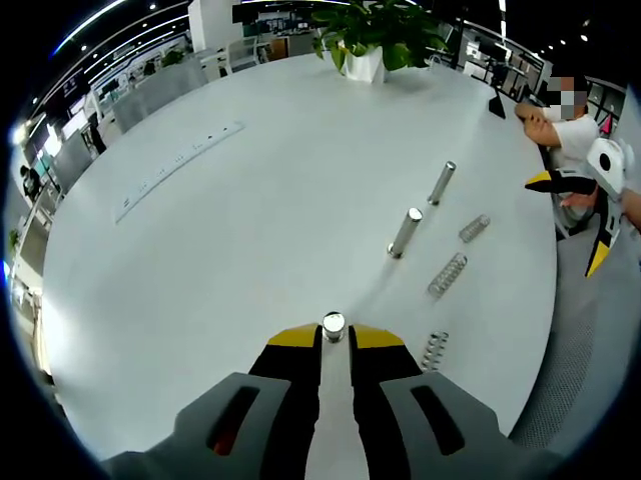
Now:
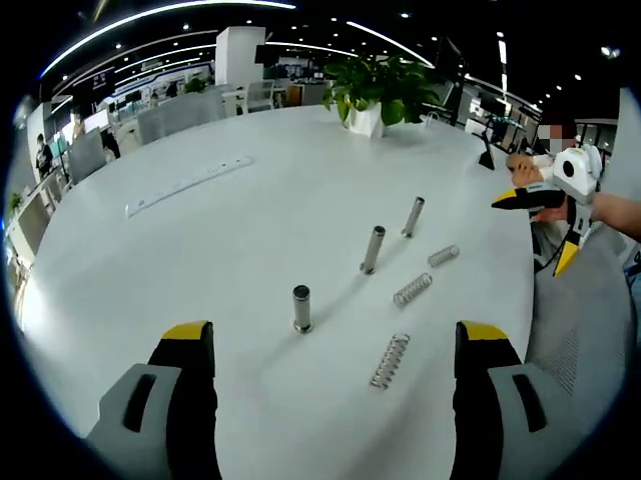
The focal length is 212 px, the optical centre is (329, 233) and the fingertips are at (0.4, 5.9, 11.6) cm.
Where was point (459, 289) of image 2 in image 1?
[493, 269]
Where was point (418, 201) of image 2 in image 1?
[448, 167]
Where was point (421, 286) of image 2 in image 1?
[456, 269]
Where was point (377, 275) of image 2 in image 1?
[406, 258]
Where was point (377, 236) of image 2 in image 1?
[411, 221]
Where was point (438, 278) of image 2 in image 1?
[472, 257]
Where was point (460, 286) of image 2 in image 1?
[494, 265]
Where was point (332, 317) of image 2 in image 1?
[363, 318]
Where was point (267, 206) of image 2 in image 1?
[266, 180]
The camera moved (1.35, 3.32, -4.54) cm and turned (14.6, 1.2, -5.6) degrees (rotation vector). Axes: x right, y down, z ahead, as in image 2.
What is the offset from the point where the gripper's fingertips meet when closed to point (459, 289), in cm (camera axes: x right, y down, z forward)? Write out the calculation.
Same point in image 1: (493, 269)
Lens distortion: significant, but it mostly cancels in the depth
Corrected for the turn = (493, 269) rotated by (-14.6, -1.2, 5.6) degrees = (493, 345)
Disparity in y = 345 - 289 = 56 px
Pixels from centre = 345 - 233 = 112 px
Depth = (focal length × move down - pixels from centre × move ahead) / disparity = (212 × 3.32 - 112 × (-4.54)) / 56 = (703.84 - (-508.48)) / 56 = 1212.32 / 56 = 21.6 cm
Right of the camera ≈ 15.7 cm
Down from the camera ≈ 6.7 cm
Offset = (right, down, depth) - fingertips = (15.7, 6.7, 21.6) - (0.4, 5.9, 11.6) = (15.3, 0.8, 10.0) cm
Between the fingers? no
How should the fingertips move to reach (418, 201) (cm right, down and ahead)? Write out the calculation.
Same point in image 1: (448, 167)
Lens distortion: too large to triangulate
Depth by eye ≈ 24.2 cm
Right of the camera ≈ 10.9 cm
Down from the camera ≈ -4.0 cm
Offset = (right, down, depth) - fingertips = (10.9, -4.0, 24.2) - (0.4, 5.9, 11.6) = (10.5, -9.9, 12.6) cm
Between the fingers? no
